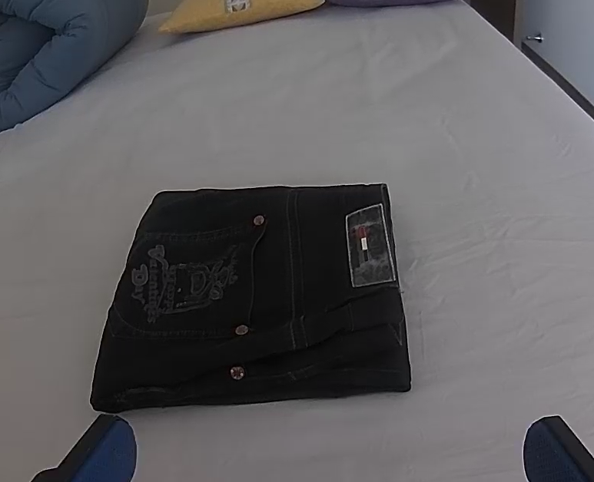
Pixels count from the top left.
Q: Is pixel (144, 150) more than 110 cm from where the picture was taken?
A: no
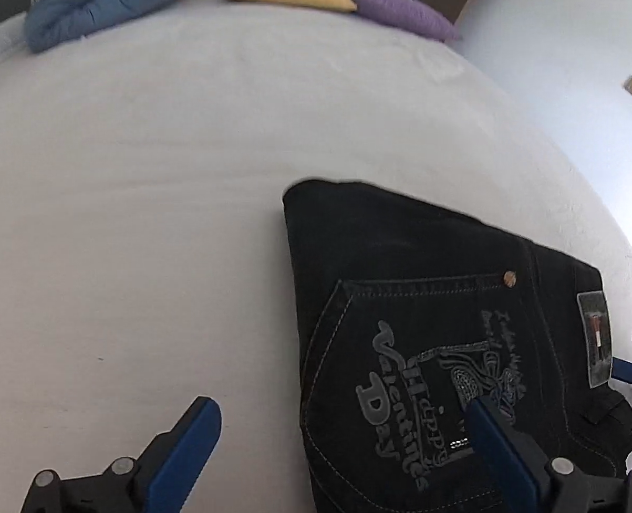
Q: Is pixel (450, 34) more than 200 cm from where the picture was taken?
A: no
